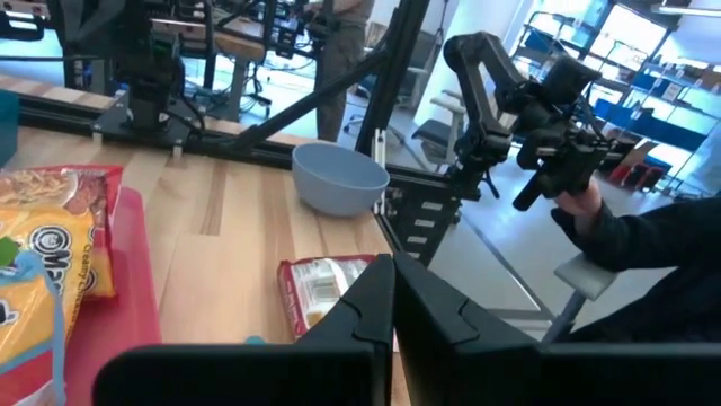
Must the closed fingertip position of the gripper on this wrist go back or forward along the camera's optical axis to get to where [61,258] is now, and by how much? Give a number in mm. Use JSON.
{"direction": "forward", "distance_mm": 153}

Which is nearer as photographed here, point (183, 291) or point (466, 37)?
point (183, 291)

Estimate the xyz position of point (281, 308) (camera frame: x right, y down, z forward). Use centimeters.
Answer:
(-8.3, 10.3, 36.8)

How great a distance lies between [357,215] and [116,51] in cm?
36.9

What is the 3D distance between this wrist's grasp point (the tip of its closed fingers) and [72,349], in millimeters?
285

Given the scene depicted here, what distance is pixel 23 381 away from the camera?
166 mm

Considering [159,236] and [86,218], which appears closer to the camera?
[86,218]

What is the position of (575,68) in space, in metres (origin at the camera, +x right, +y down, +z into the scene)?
(0.326, -0.212, 0.554)

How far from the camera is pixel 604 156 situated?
0.539m

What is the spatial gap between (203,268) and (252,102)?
3.225 metres

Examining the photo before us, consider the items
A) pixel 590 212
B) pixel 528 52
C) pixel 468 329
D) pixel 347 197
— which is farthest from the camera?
pixel 528 52

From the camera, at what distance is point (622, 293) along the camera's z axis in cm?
239.1

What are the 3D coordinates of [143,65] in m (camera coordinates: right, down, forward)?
(-0.304, -0.195, 0.501)

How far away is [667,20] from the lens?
453.7 cm

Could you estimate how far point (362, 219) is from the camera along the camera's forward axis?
577 millimetres

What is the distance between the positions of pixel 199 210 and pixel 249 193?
8.8 cm

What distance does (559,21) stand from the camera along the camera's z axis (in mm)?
4463

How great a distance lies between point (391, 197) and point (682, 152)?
224.54 inches

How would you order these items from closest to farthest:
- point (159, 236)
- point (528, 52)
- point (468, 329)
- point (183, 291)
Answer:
point (468, 329) < point (183, 291) < point (159, 236) < point (528, 52)

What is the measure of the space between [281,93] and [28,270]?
364.5 cm

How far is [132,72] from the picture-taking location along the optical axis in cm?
50.5

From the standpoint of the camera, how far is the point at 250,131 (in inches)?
23.86

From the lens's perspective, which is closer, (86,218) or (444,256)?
(86,218)

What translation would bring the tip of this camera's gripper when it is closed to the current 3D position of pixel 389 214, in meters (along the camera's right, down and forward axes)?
(0.044, -0.002, 0.638)

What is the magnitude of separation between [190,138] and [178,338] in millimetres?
383

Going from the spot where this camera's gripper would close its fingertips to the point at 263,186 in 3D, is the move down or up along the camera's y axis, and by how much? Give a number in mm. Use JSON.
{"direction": "up", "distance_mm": 50}

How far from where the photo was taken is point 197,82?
116.10 inches
